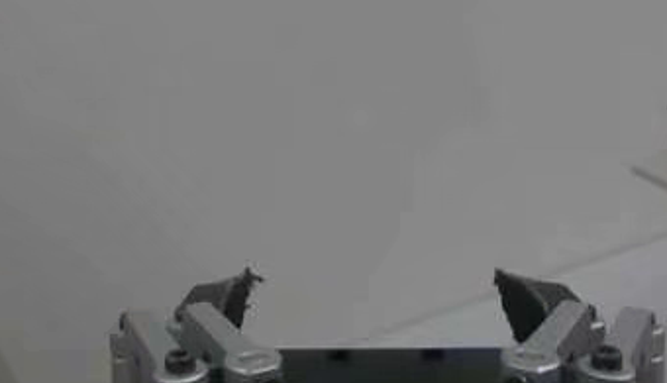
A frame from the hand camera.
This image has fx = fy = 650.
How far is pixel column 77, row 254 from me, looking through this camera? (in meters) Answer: 0.707
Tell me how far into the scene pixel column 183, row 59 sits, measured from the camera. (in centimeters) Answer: 64.4
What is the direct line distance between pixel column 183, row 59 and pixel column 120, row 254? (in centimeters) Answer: 22.3
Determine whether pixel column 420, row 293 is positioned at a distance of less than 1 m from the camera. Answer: yes
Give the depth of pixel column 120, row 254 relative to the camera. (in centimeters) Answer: 70.6
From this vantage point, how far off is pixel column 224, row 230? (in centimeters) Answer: 69.6
